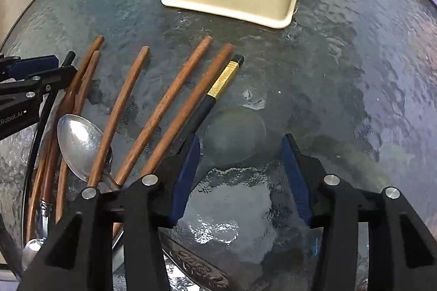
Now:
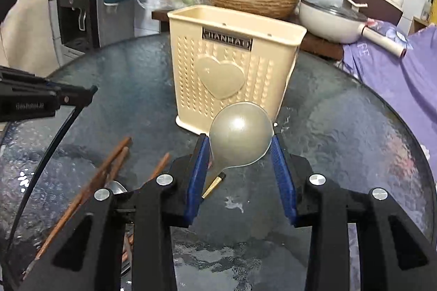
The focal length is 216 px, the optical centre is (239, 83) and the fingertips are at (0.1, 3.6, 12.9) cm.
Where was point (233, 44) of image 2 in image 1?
out of view
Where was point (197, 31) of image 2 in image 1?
out of view
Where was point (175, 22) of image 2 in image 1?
out of view
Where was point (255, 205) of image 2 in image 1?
[280, 102]
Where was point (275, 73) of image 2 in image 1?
out of view
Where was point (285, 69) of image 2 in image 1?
out of view
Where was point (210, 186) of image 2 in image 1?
[222, 79]
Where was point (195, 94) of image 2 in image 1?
out of view
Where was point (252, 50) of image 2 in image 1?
out of view
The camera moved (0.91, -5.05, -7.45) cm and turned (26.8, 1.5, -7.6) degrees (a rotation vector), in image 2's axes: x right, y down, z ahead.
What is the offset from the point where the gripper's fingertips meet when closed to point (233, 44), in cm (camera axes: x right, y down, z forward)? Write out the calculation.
In image 1: out of view, so can't triangulate
Depth ≈ 20.0 cm
Right of the camera = (x - centre x) × depth / focal length = (233 - 239) × 20.0 / 216 = -0.6 cm
Down from the camera = (y - centre y) × depth / focal length = (44 - 83) × 20.0 / 216 = -3.6 cm
Offset = (right, down, depth) - fingertips = (-0.6, -3.6, 20.0) - (0.1, 3.6, 12.9) = (-0.7, -7.2, 7.1) cm
Between the fingers? no
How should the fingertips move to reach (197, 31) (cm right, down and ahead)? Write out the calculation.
In image 1: out of view, so can't triangulate
Depth ≈ 21.0 cm
Right of the camera ≈ -4.3 cm
Down from the camera ≈ -5.2 cm
Offset = (right, down, depth) - fingertips = (-4.3, -5.2, 21.0) - (0.1, 3.6, 12.9) = (-4.4, -8.8, 8.1) cm
Between the fingers? no
